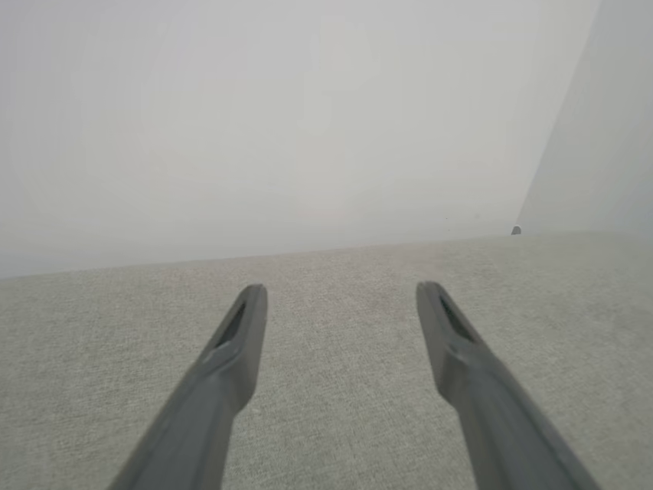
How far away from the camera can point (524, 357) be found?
0.253 m

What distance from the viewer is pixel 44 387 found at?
0.683ft

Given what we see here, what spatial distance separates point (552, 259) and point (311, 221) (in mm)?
311

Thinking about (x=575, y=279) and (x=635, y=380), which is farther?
(x=575, y=279)

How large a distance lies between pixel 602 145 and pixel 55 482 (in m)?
0.940

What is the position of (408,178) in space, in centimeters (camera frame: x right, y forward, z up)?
(12.6, 57.3, 10.3)

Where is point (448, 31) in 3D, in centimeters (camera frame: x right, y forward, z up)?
(16.0, 47.7, 28.2)

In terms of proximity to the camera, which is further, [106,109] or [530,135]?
[530,135]

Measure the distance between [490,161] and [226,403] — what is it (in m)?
0.636

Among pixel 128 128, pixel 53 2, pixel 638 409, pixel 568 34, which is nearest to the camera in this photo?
pixel 638 409

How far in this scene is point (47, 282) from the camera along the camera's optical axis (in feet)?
0.983

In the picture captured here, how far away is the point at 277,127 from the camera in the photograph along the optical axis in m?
0.466

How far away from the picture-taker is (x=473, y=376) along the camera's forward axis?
0.232ft

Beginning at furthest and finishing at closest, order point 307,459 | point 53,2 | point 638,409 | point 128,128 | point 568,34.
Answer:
1. point 568,34
2. point 128,128
3. point 53,2
4. point 638,409
5. point 307,459

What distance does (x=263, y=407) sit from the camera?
205 millimetres

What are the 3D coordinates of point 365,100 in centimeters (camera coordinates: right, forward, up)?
(5.1, 48.8, 19.0)

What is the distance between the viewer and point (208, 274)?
32.0 centimetres

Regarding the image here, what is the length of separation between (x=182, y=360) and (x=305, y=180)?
1.079 feet

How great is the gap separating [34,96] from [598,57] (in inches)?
32.53

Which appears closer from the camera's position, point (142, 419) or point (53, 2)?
point (142, 419)

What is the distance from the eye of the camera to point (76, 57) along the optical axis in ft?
1.188

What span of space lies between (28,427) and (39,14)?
35.0 centimetres

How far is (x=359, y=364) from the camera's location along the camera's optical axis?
0.237 meters
